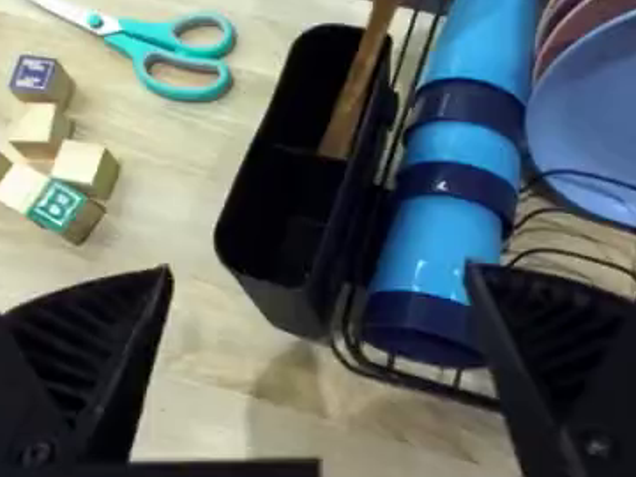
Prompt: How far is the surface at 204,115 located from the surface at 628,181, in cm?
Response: 29.5 cm.

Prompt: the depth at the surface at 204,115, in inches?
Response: 18.9 in.

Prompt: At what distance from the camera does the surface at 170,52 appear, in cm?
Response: 48.5 cm.

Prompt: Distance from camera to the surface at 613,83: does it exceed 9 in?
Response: Yep.

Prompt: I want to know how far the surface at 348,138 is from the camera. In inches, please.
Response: 14.5 in.

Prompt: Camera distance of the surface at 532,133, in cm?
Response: 39.6 cm.

